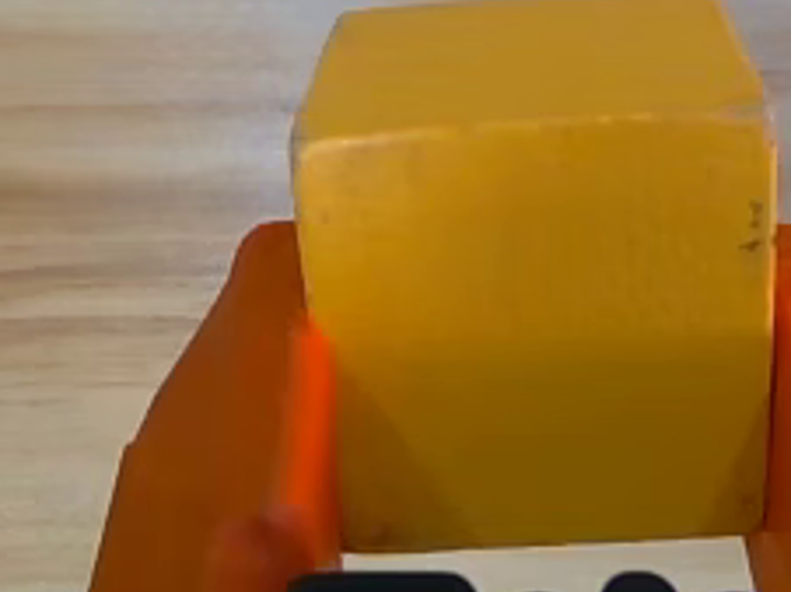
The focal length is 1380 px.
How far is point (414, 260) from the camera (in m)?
0.119
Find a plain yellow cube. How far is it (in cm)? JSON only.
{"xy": [533, 176], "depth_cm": 11.6}
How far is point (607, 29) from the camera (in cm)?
13.4
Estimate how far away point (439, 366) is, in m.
0.123
